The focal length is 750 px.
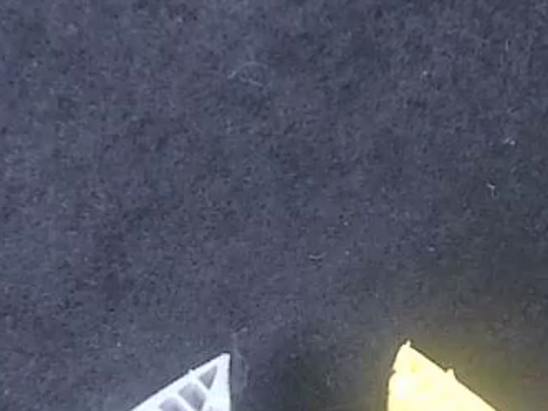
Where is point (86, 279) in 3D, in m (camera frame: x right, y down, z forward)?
(-0.034, 0.014, 0.139)

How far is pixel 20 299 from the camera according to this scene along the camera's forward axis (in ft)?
0.450

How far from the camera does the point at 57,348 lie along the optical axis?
138 millimetres

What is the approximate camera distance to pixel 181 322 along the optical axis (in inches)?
5.57

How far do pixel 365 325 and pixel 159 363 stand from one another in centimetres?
4.0

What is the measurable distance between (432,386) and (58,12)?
0.299 feet

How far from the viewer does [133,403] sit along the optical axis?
14.0 cm

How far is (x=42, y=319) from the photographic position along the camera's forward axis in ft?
0.451

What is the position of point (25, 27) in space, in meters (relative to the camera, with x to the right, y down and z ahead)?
(-0.043, -0.031, 0.137)

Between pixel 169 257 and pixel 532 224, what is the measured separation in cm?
7.4

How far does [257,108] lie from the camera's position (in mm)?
144

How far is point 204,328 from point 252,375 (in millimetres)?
13

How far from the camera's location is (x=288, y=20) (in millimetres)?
145

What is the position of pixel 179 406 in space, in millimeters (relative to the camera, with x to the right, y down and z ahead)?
(-14, 31, 114)

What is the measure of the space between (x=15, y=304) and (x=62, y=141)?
0.030 meters

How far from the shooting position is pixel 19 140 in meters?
0.137

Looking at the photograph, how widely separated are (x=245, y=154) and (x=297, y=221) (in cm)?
1.6

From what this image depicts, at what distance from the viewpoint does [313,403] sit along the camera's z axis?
14.5 centimetres
